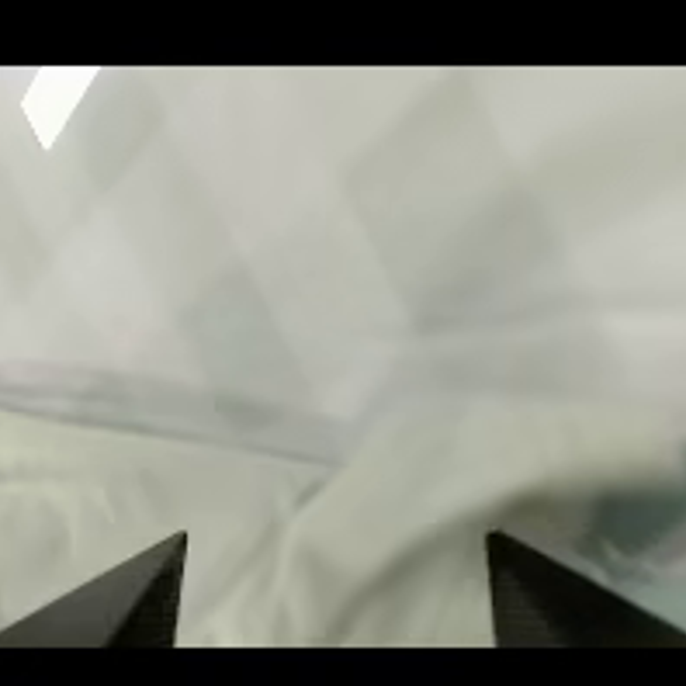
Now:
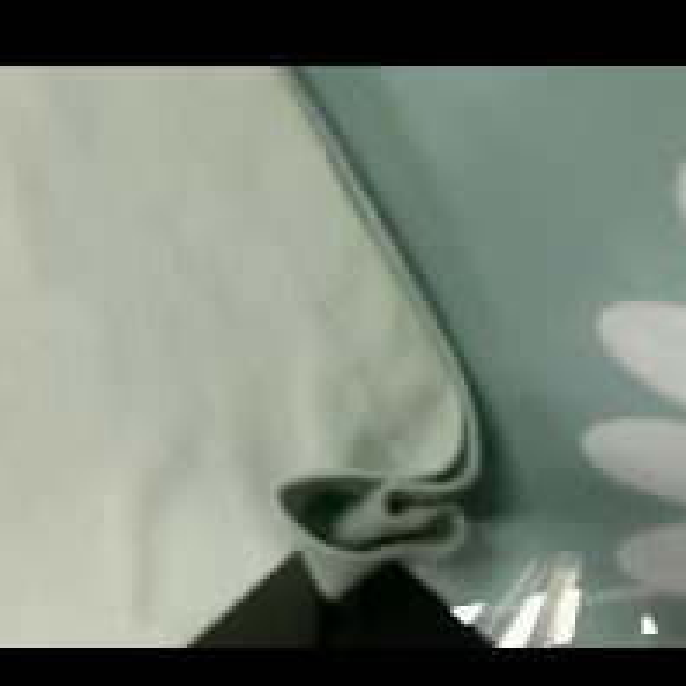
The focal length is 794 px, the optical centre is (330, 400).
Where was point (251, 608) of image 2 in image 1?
on the gripper
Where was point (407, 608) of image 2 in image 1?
on the gripper
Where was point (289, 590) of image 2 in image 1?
on the gripper
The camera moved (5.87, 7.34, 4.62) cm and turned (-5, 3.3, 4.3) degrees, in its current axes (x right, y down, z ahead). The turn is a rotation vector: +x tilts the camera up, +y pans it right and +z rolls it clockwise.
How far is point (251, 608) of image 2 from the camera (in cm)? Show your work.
In image 1: it moves with the camera, so can't triangulate
Estimated depth ≈ 14.7 cm
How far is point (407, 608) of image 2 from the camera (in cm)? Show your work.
In image 1: it moves with the camera, so can't triangulate
Estimated depth ≈ 14.7 cm
